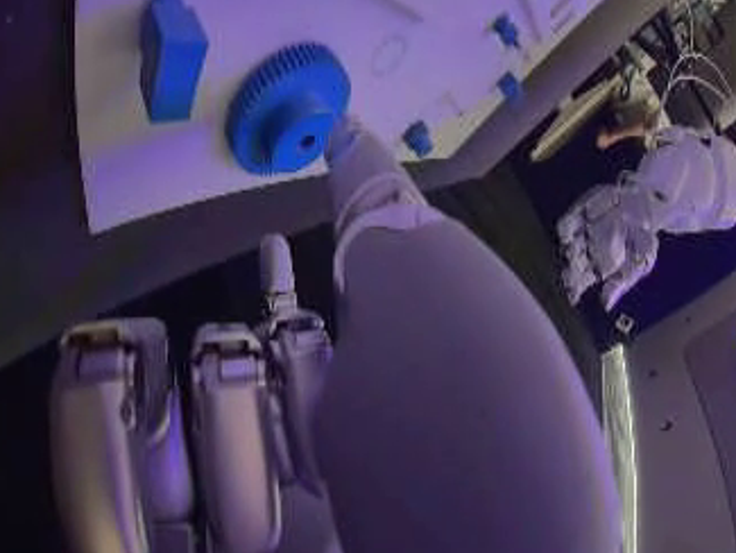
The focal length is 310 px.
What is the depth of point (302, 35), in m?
0.106
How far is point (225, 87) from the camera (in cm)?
10.4
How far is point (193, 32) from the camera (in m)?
0.059
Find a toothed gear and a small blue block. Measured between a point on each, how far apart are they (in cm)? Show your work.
Toothed gear: at (288, 107), depth: about 11.6 cm
Small blue block: at (170, 35), depth: about 5.4 cm
Gap in the image plane: about 2.0 cm
Depth gap = 11.6 - 5.4 = 6.2 cm
Distance = sqrt(gap in the image plane^2 + depth gap^2) = sqrt(2.0^2 + 6.2^2) = 6.5 cm
